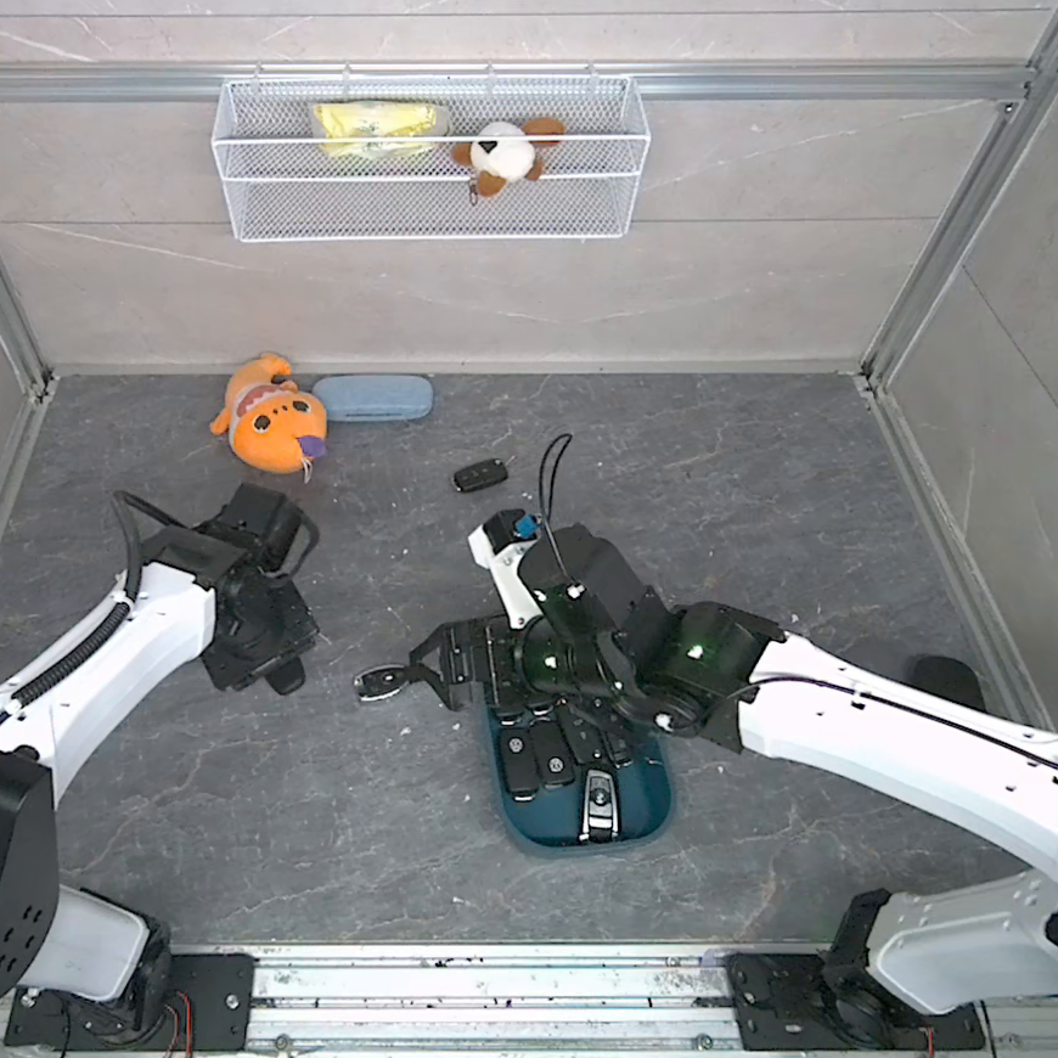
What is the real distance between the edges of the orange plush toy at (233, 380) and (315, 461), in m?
0.152
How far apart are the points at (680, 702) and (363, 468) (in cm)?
63.6
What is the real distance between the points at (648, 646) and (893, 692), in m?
0.146
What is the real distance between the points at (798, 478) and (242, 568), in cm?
77.9
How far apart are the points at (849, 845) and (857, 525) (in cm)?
38.9
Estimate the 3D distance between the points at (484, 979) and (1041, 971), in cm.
42.7
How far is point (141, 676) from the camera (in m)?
0.546
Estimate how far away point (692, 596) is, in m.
1.011
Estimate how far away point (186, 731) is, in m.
0.910
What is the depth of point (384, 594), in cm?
101.1
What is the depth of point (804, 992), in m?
0.752
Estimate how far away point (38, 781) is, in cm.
43.5
